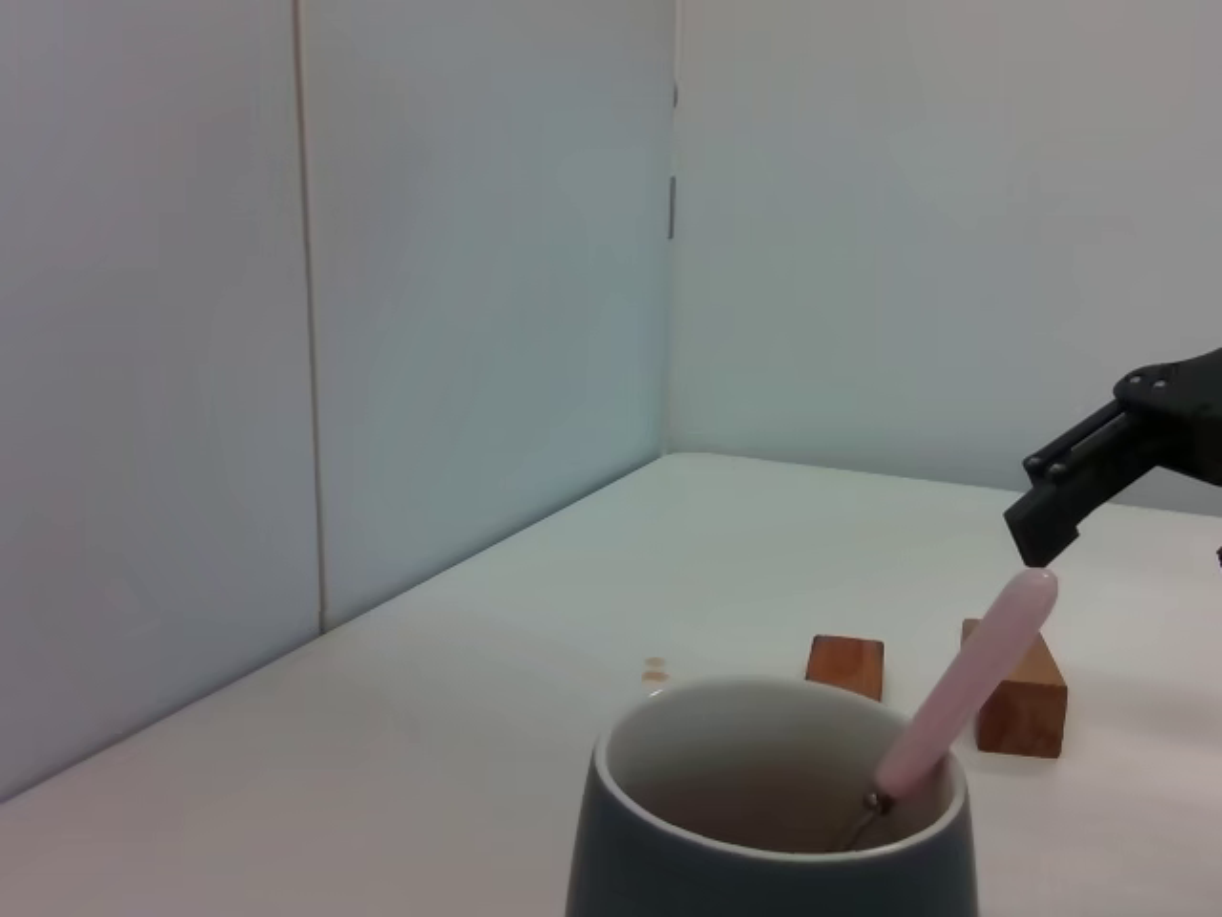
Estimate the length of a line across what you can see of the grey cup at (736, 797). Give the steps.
Physical span ~ 7.8 cm
Edge pixels: (585, 797), (967, 797)
Span in the image = 967 - 585 = 382 px
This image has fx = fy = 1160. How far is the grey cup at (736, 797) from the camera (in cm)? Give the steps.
Distance = focal length * physical span / span in the image = 1160 * 7.8 / 382 = 23.7 cm
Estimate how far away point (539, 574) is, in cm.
62.5
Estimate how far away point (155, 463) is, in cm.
44.7
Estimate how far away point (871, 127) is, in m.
0.788
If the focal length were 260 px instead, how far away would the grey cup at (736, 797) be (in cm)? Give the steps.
Distance = focal length * physical span / span in the image = 260 * 7.8 / 382 = 5.3 cm
